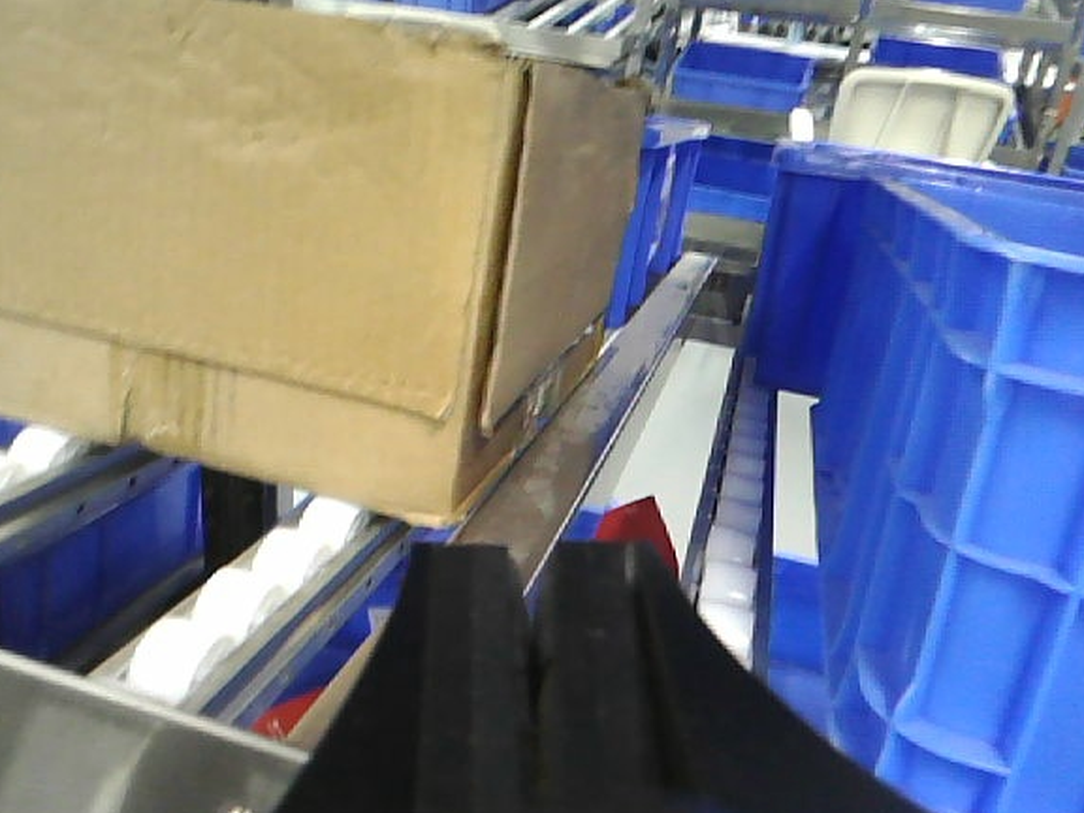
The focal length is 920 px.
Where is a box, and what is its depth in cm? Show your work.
Position in the image: (275, 245)
Endpoints: (219, 466), (291, 12)
Apparent size = √((291 - 219)² + (466 - 12)²) = 460 px
Actual size ≈ 19.4 cm
Depth = focal length · actual size / apparent size = 920 · 19.4 / 460 = 38.8 cm
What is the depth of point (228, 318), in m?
0.380
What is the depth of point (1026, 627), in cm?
23.9
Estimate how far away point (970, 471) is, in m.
0.238
